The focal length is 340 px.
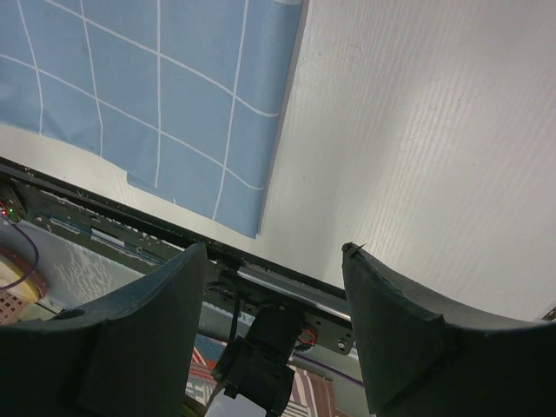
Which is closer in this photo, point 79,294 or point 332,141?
point 332,141

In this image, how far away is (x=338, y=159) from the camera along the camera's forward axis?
287 millimetres

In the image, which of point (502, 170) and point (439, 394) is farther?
point (502, 170)

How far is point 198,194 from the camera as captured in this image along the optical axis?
386mm

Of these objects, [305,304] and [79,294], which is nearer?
[305,304]

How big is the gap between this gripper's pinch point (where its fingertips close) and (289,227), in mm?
215

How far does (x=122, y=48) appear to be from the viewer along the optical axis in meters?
0.305

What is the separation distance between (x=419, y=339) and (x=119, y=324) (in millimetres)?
61

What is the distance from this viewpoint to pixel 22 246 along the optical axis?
29.79 inches

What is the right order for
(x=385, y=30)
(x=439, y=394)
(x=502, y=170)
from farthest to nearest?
(x=502, y=170)
(x=385, y=30)
(x=439, y=394)

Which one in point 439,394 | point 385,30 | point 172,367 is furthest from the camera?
point 385,30

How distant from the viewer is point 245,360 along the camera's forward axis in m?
0.359

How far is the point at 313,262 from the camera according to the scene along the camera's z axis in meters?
0.384

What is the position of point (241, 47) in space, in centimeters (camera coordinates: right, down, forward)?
(-2.7, -12.4, 25.8)

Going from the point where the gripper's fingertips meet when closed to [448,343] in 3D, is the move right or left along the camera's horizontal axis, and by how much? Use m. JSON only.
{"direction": "right", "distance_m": 0.032}

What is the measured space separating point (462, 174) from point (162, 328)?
24.0 centimetres

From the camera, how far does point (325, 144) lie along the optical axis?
28.4 centimetres

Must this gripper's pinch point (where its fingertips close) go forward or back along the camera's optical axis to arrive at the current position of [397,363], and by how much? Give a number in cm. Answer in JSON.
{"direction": "back", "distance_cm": 6.7}

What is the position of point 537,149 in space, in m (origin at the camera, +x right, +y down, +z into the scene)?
(0.171, -0.039, 0.221)

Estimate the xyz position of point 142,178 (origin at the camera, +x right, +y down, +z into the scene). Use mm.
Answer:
(-167, -38, 414)

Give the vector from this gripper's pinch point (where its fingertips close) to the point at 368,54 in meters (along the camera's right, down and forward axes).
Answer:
(0.063, -0.121, 0.077)

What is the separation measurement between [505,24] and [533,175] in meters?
0.103

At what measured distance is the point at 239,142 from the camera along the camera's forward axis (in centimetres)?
31.5

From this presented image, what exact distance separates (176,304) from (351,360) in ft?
1.408

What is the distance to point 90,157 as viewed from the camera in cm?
44.0

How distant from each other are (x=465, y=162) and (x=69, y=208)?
1.871 feet

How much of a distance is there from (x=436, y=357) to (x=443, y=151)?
8.53 inches
